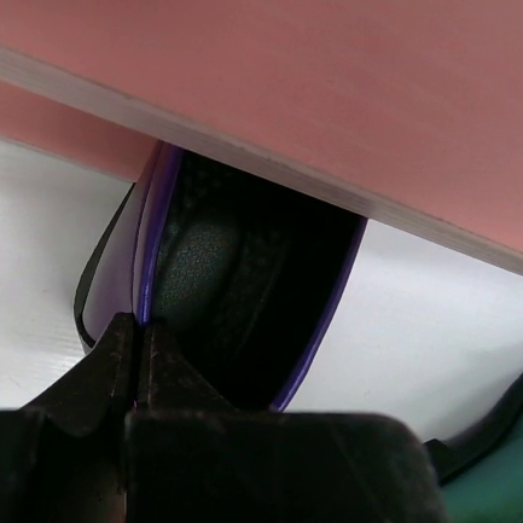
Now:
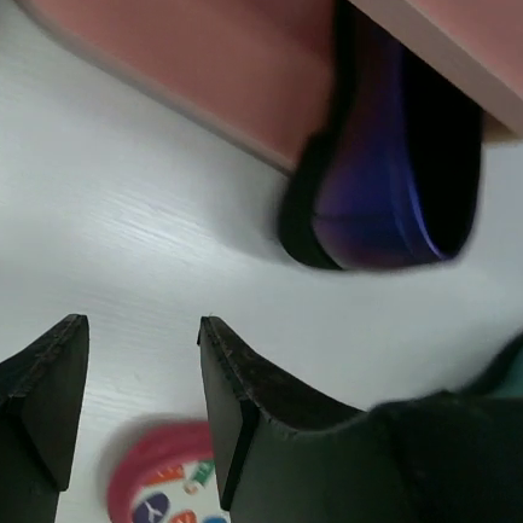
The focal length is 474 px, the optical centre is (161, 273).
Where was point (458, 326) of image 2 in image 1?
[474, 391]
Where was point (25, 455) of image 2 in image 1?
on the gripper
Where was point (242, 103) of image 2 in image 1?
[107, 140]
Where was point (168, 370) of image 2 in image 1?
hidden
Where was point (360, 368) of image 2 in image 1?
hidden
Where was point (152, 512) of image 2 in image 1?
out of view
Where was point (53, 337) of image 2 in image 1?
on the gripper
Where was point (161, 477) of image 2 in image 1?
out of view
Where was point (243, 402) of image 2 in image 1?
on the gripper
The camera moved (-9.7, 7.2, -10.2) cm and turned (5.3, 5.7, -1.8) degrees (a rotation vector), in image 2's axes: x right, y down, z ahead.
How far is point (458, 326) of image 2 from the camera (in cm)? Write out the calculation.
Same point in image 1: (474, 391)
Lens distortion: small
Corrected for the turn = (474, 391) rotated by (-5.3, -5.7, 1.8) degrees = (413, 439)
Parallax in y = 439 - 326 = 113 px
Pixels from centre = 439 - 273 = 166 px
Depth = (focal length * move down - pixels from centre * move ahead) / parallax = (474 * 7.2 - 166 * (-10.2)) / 113 = (3412.8 - (-1693.2)) / 113 = 5106 / 113 = 45.2 cm
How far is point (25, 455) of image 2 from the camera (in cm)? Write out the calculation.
Same point in image 1: it moves with the camera, so can't triangulate
Depth by eye ≈ 7.8 cm
